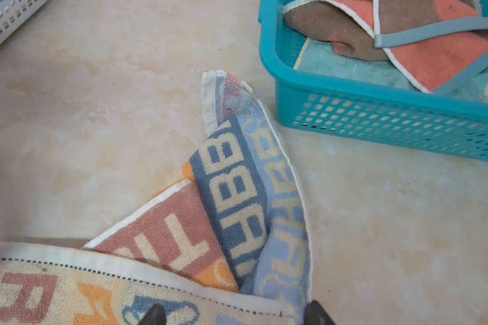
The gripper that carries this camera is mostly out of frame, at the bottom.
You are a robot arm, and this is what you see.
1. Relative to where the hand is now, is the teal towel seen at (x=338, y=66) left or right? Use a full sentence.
Relative to the end effector, the teal towel seen at (x=338, y=66) falls on the right.
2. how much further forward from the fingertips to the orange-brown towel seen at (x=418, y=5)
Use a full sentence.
In the pointing direction, the distance still to close between the jaws and the orange-brown towel seen at (x=418, y=5) is 29.1 centimeters.
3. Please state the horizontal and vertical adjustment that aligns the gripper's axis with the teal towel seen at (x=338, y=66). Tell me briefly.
Move 13.9 centimeters right and 4.8 centimeters up.
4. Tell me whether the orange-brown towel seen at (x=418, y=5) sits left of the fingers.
no
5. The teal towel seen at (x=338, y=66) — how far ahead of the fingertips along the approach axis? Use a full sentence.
Moving straight along its axis, the tool tip reaches the level of the teal towel seen at (x=338, y=66) after 29.2 centimeters.
